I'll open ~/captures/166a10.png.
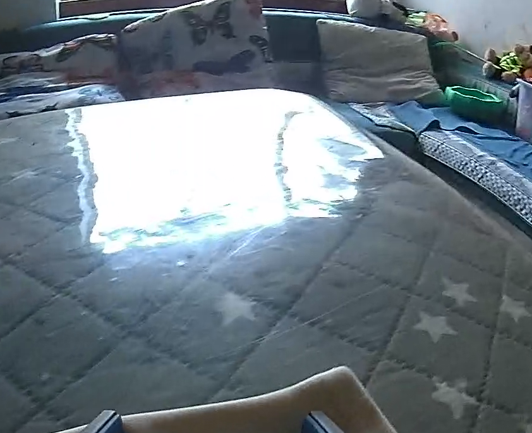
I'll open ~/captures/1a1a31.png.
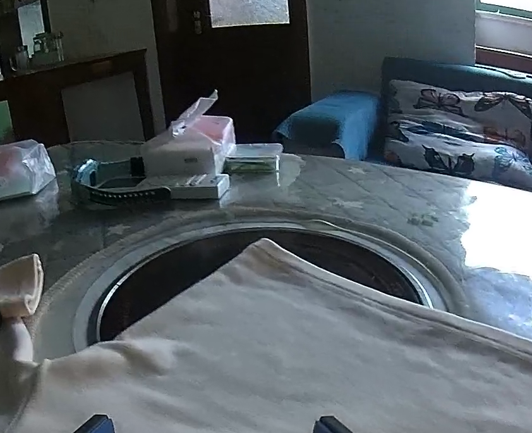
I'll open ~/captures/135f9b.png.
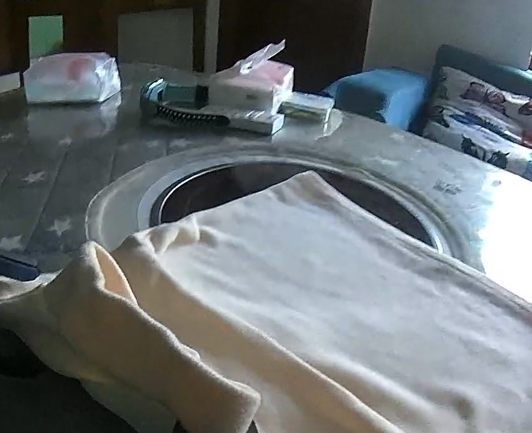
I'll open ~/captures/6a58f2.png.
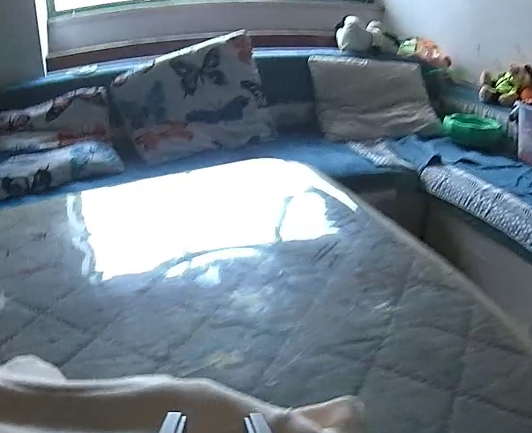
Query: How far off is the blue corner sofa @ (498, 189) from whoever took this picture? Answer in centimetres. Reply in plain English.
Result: It's 144.1 cm away.
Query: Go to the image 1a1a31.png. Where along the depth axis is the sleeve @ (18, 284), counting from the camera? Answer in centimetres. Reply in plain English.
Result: The camera is 31.6 cm from the sleeve @ (18, 284).
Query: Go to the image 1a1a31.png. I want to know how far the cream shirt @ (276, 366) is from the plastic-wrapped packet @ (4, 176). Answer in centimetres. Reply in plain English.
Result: approx 47.5 cm
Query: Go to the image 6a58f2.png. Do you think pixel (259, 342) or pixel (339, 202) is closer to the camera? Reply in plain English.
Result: I'd say pixel (259, 342).
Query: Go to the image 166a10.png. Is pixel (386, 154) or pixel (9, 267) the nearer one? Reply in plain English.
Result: Pixel (9, 267).
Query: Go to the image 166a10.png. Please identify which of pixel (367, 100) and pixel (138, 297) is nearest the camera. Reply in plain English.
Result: The nearer one is pixel (138, 297).
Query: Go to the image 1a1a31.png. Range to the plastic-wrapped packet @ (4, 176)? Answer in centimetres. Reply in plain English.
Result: Estimated at 54.8 cm.
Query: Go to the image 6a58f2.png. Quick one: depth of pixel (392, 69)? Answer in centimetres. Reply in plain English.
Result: About 215.3 cm.
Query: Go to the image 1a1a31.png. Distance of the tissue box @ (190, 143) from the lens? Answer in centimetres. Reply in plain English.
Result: The tissue box @ (190, 143) sits about 53.3 cm away.
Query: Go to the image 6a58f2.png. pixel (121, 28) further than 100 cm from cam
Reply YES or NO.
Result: YES
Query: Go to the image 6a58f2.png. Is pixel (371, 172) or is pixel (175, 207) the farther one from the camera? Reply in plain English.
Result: Farther: pixel (371, 172)
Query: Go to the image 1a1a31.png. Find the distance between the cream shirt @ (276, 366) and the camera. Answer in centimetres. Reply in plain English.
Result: 25.6 cm from the camera.
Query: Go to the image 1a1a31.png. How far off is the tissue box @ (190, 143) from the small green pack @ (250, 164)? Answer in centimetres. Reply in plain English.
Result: roughly 8.4 cm
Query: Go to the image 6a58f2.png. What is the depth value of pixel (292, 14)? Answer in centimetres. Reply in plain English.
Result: Estimated at 272.9 cm.
